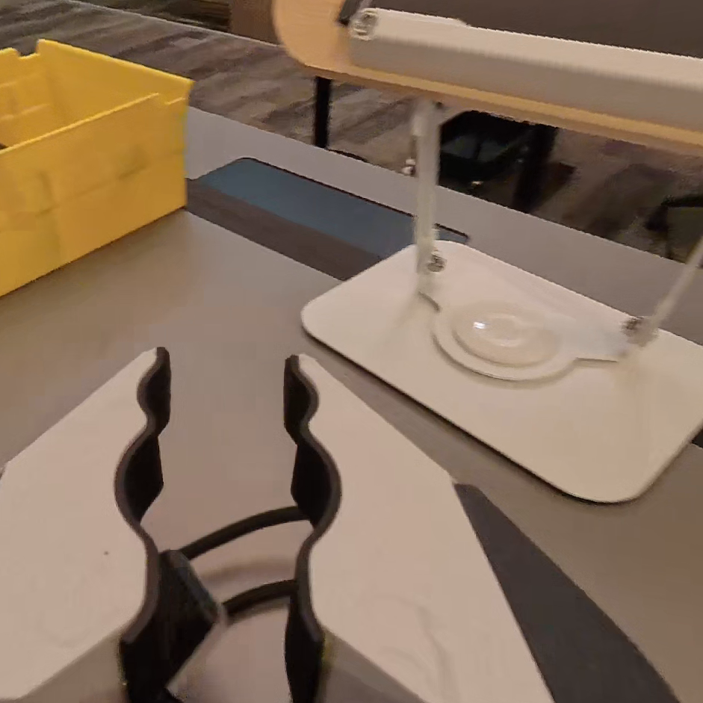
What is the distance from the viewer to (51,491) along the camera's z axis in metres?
0.08

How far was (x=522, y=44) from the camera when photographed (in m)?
0.28

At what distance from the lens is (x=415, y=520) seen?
8.8 cm

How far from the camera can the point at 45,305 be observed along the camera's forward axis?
41.5 cm

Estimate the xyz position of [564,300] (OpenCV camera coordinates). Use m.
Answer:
(0.138, -0.030, 0.459)

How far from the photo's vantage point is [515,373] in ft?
1.27

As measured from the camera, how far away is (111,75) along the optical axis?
0.52 metres

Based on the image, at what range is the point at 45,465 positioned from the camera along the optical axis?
8.7 centimetres

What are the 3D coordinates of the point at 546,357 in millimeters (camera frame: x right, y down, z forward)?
(111, 8, 398)

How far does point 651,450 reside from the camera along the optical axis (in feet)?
1.17

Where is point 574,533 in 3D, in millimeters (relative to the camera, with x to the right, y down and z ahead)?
(103, 91, 311)

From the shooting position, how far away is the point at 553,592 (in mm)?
80
